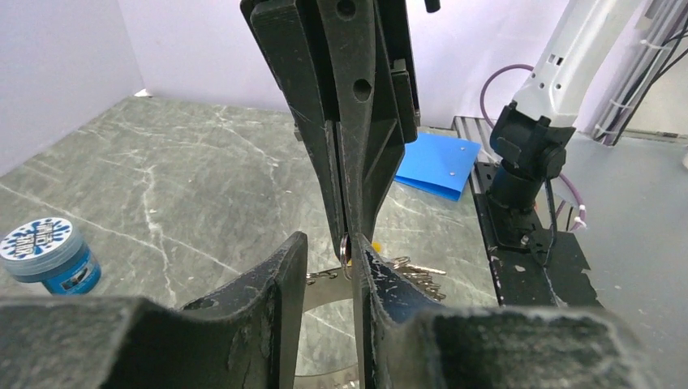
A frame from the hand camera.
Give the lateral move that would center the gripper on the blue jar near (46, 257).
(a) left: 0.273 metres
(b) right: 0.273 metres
(a)
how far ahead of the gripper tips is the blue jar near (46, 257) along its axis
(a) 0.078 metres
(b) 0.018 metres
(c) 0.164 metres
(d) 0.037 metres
(a)
